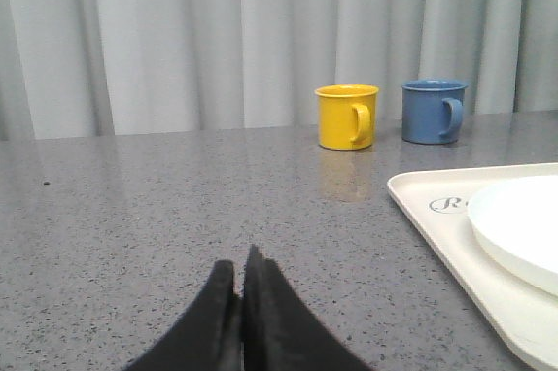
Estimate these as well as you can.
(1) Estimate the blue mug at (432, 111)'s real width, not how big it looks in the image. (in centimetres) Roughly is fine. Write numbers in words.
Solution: Seven centimetres.
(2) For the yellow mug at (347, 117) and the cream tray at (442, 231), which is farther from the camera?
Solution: The yellow mug.
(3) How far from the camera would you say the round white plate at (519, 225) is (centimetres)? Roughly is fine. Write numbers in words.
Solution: Thirty-five centimetres.
